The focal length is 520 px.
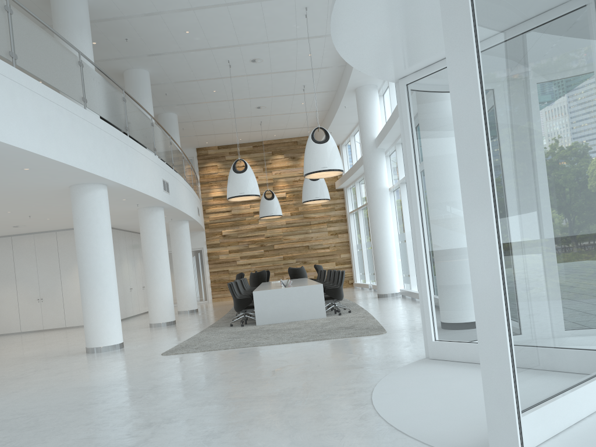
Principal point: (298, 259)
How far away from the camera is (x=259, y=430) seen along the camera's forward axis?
12.6 ft

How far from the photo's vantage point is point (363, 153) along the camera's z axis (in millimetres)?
15068

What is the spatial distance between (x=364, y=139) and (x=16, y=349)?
34.3ft

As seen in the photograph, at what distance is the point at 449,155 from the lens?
5.34 meters

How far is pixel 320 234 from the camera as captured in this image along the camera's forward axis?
22296 millimetres

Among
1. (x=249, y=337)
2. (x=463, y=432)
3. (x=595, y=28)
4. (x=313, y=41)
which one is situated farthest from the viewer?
(x=313, y=41)

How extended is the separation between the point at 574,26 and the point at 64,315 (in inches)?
645

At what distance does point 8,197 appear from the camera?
32.8ft

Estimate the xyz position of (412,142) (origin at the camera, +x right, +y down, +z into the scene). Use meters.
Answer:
(1.26, -1.28, 5.70)

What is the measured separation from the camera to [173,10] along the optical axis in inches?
419

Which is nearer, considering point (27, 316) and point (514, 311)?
point (514, 311)

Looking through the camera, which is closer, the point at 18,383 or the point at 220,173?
the point at 18,383

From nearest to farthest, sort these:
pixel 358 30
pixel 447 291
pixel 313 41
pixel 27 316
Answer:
pixel 358 30 < pixel 447 291 < pixel 313 41 < pixel 27 316

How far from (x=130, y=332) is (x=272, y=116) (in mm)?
9815

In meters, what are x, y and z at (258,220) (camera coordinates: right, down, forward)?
(-1.70, -1.66, 22.30)

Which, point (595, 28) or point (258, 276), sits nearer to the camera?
point (595, 28)

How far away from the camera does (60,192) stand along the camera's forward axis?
10.1 metres

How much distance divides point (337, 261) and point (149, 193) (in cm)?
1192

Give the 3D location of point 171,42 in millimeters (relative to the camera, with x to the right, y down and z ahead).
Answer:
(-2955, -5076, 12103)

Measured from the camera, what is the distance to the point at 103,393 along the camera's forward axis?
19.0ft

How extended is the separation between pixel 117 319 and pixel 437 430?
24.8 ft

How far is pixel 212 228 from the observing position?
2227cm

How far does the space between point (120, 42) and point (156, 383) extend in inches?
353
